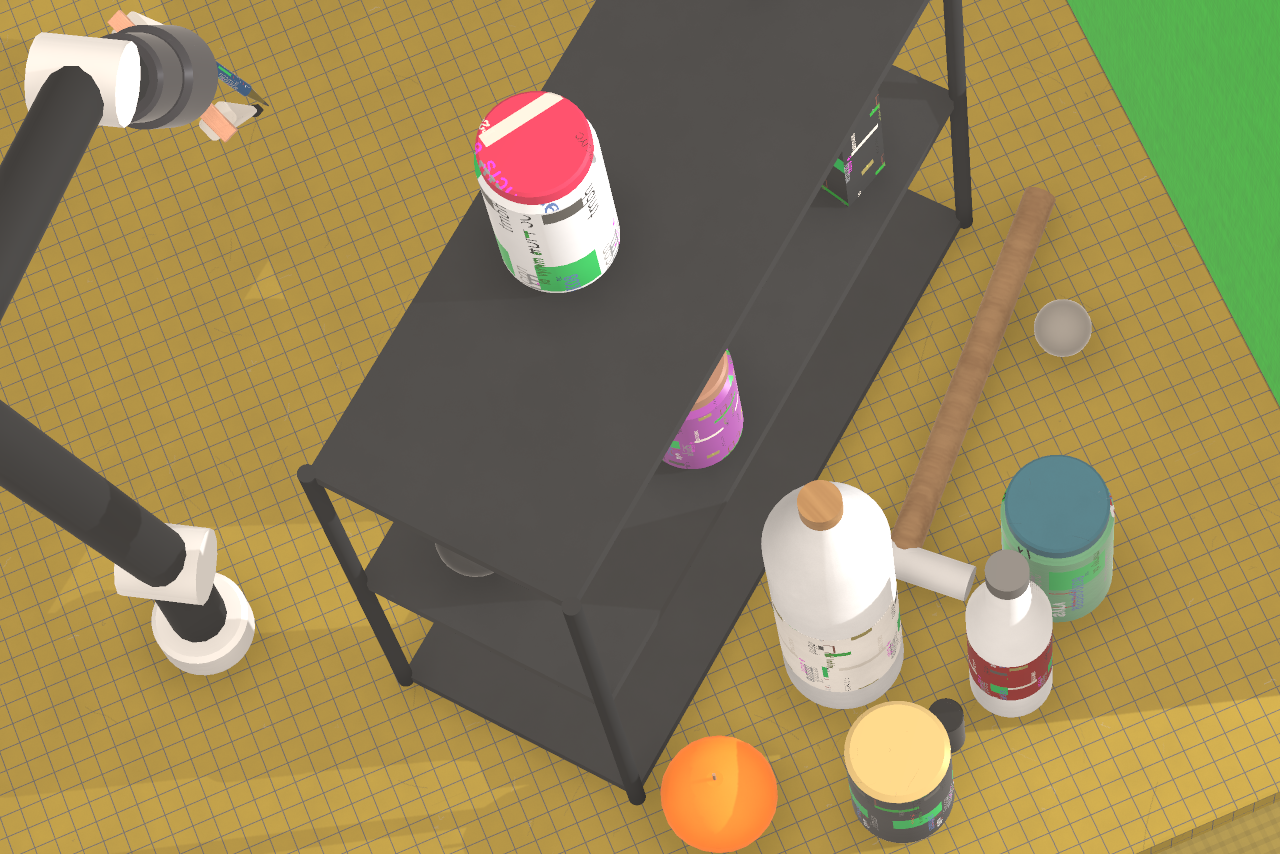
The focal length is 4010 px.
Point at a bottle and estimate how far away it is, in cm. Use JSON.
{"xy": [1009, 638], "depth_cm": 274.8}
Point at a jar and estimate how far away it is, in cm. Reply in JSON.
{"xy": [546, 192], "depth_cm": 245.3}
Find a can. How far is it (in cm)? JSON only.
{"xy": [899, 771], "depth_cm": 277.0}
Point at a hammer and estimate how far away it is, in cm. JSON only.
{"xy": [964, 406], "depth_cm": 295.8}
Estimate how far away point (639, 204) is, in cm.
260.6
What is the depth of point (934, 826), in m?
2.846
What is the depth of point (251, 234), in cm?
309.4
